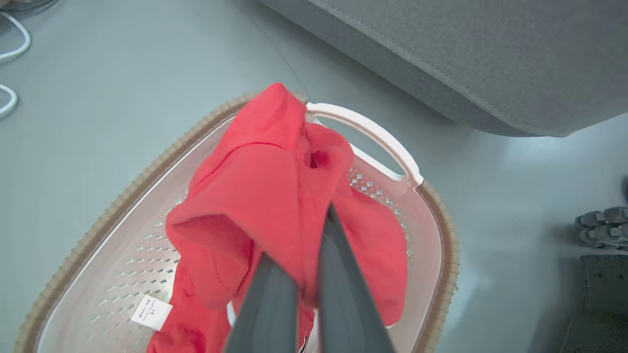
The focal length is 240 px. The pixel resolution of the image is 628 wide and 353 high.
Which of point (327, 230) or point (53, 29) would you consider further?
point (53, 29)

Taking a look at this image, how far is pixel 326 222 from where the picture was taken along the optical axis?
0.08 meters

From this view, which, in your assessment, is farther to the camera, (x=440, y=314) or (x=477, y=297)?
(x=477, y=297)

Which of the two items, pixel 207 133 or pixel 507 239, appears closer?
pixel 207 133

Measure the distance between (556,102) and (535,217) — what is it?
23.3 cm

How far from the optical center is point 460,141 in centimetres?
38.1

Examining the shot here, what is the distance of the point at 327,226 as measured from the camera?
77 millimetres

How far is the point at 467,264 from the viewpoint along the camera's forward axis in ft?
1.08

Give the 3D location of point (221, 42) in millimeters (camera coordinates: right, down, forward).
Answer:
(-157, -217, 402)

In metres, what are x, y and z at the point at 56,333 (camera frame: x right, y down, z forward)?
(-0.183, 0.117, 0.155)

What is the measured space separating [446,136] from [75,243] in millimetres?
550

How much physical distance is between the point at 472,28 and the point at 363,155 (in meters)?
0.15

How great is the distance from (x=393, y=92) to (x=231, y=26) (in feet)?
0.99

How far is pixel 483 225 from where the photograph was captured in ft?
1.14

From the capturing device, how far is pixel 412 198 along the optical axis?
20.1cm

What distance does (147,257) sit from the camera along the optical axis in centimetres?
22.0

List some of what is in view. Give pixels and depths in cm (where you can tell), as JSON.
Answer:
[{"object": "perforated laundry basket", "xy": [449, 245], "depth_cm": 17.9}, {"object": "bunched red garment", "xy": [254, 187]}]

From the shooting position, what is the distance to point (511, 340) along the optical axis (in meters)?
0.31
